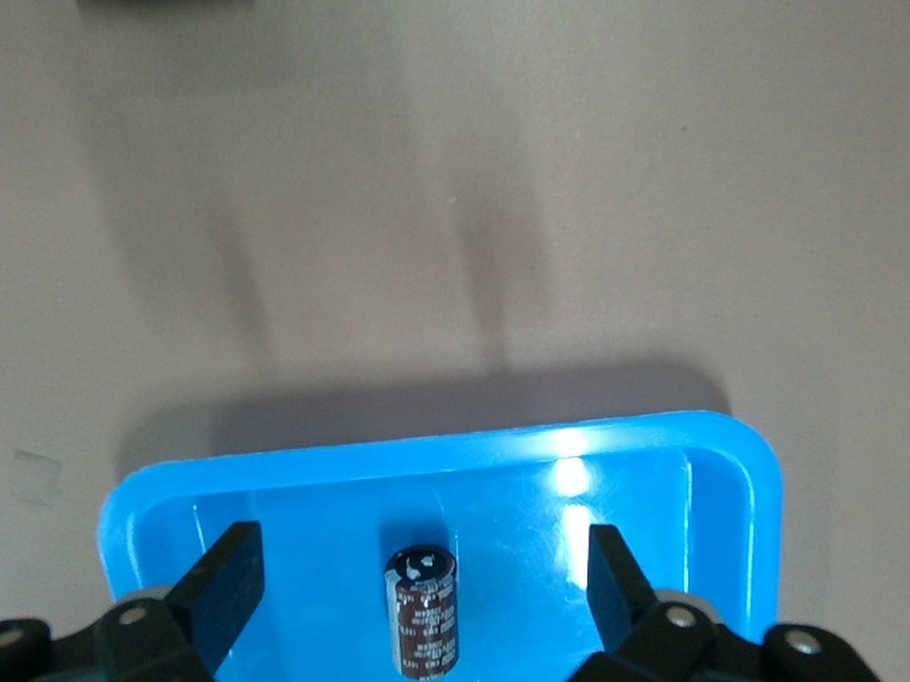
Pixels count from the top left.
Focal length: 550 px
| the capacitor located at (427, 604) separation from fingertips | 2.6 in |
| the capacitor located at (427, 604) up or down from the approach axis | down |
